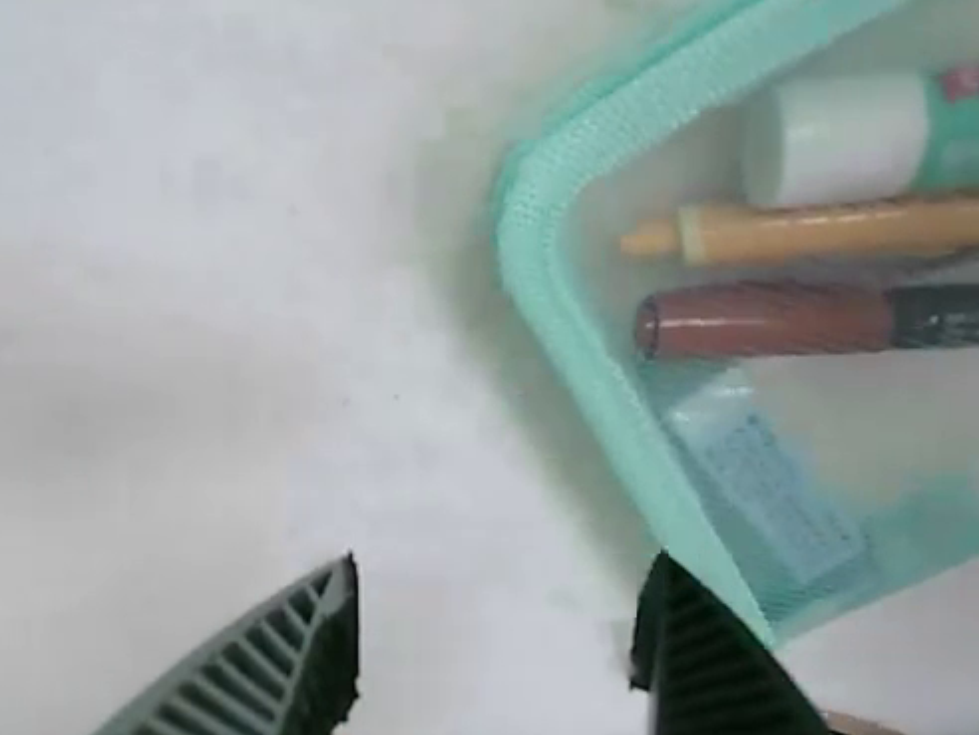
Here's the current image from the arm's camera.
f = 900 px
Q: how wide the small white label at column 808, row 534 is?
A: 1.7 centimetres.
